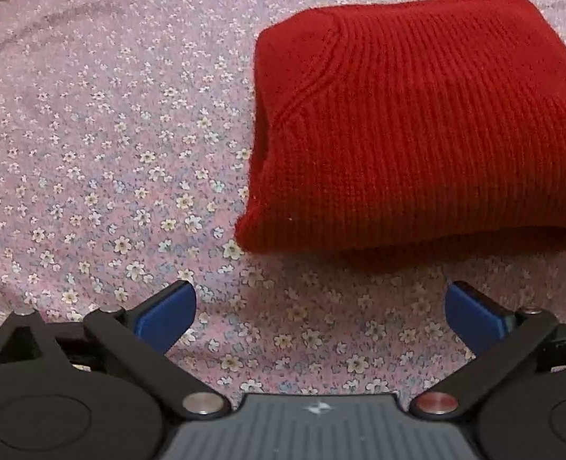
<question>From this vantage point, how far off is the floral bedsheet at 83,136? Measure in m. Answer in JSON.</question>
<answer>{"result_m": 0.282}</answer>
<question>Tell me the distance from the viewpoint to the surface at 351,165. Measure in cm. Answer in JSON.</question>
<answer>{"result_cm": 15.8}</answer>
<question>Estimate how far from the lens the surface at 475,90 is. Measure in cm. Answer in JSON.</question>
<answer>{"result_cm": 15.9}</answer>
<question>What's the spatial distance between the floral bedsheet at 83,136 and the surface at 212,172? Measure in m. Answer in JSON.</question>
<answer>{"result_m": 0.123}</answer>
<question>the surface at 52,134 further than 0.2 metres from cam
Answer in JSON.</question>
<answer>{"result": true}</answer>
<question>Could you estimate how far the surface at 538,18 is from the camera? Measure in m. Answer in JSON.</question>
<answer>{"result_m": 0.208}</answer>
